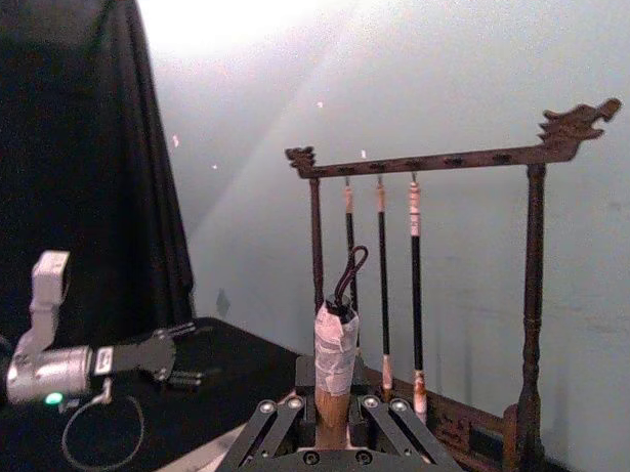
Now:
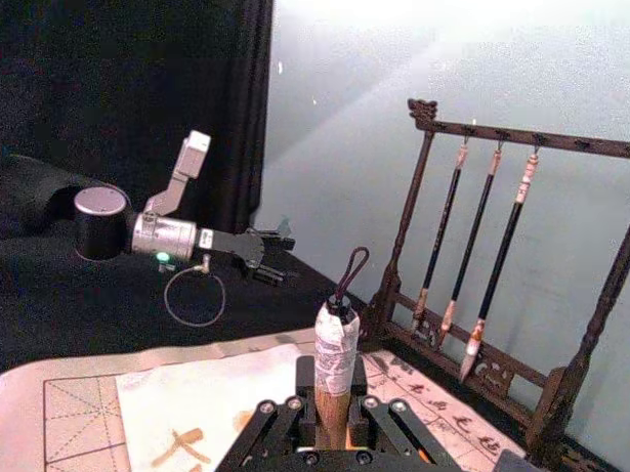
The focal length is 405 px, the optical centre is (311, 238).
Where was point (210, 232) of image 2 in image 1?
[109, 351]
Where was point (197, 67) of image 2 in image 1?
[87, 162]
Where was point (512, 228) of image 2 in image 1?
[418, 267]
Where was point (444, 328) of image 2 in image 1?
[386, 387]
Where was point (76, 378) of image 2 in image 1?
out of view
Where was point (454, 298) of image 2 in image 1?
[386, 352]
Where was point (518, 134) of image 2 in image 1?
[394, 164]
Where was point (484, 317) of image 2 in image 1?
[420, 368]
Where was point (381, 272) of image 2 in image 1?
hidden
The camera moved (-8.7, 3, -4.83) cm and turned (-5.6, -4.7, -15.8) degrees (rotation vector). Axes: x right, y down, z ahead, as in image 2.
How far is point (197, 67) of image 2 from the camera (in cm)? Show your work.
Match in image 1: (87, 162)
Lens distortion: small
Without the rotation = (87, 162) rotated by (5.6, 4.7, 15.8) degrees = (156, 71)
Parallax in x = 156 − 197 = -41 px
Pixels from centre = 156 − 311 = -155 px
Depth = (focal length × move right − pixels from centre × move ahead) ÷ parallax = (405 × (-8.7) − (-155) × (-4.83)) ÷ (-41) = (-3523.5 − 748.65) ÷ (-41) = -4272.15 ÷ (-41) = 104.2 cm
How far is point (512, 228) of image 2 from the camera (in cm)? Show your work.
Match in image 1: (418, 267)
Lens distortion: small
Without the rotation = (418, 267) rotated by (5.6, 4.7, 15.8) degrees = (446, 261)
Parallax in x = 446 − 512 = -66 px
Pixels from centre = 446 − 311 = 135 px
Depth = (focal length × move right − pixels from centre × move ahead) ÷ parallax = (405 × (-8.7) − 135 × (-4.83)) ÷ (-66) = (-3523.5 − (-652.05)) ÷ (-66) = -2871.45 ÷ (-66) = 43.5 cm
